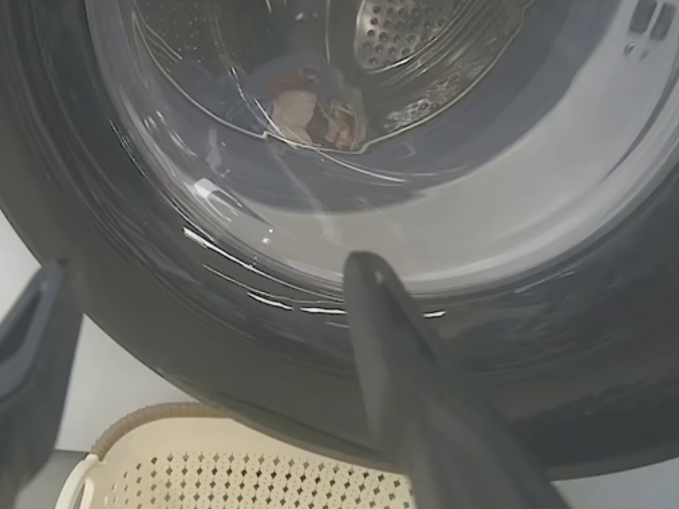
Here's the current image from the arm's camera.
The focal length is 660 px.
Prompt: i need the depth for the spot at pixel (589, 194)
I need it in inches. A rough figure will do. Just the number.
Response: 18

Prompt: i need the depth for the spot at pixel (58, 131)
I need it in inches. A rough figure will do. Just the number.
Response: 14

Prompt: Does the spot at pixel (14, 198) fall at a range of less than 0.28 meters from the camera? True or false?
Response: false

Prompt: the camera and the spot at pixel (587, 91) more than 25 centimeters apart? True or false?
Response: true

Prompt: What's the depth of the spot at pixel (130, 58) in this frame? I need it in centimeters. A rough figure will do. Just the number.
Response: 37

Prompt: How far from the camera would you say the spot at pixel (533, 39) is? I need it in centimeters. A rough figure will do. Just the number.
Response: 43

